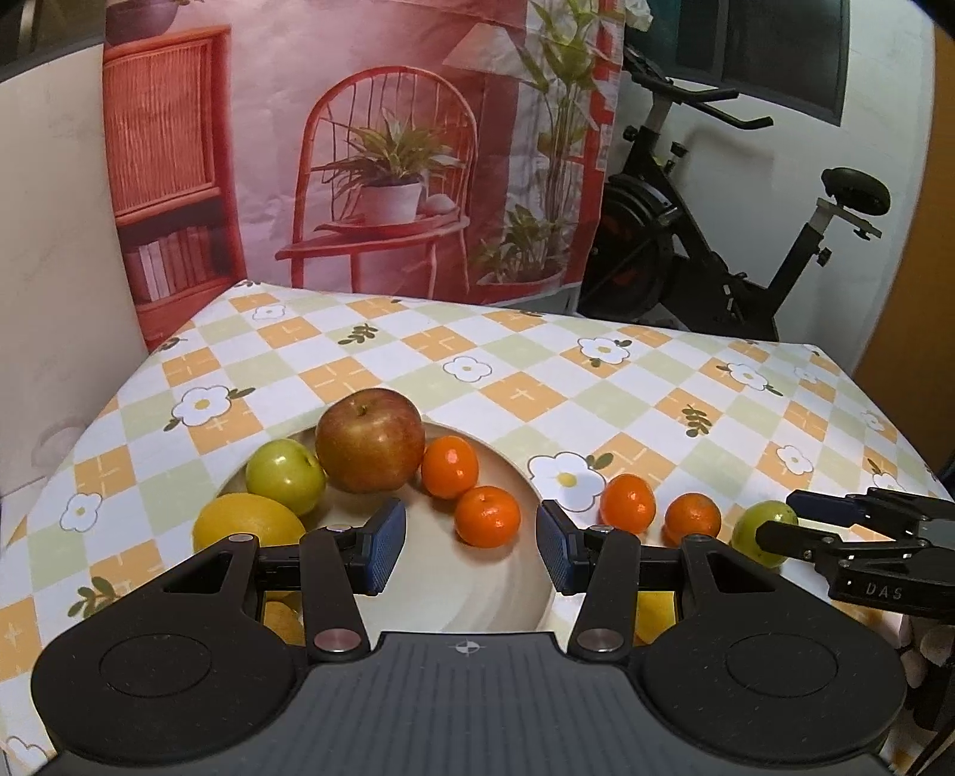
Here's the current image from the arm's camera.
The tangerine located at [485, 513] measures 0.037 meters across.
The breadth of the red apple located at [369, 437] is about 0.063 meters.
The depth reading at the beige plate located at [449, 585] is 0.225 meters.
